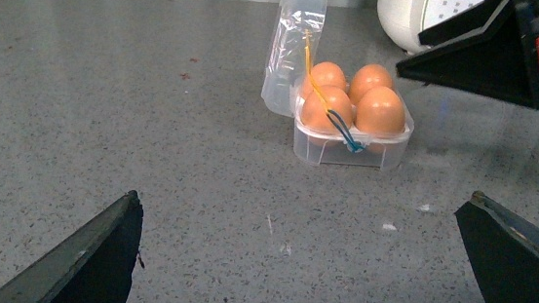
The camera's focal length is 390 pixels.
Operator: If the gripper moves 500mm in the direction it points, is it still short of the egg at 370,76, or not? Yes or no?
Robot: No
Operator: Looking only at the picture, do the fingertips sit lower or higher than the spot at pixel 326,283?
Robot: Higher
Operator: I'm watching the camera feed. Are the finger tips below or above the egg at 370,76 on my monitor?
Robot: Below
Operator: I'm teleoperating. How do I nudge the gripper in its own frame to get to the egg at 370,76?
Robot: Right by 0.087m, down by 0.069m and forward by 0.247m
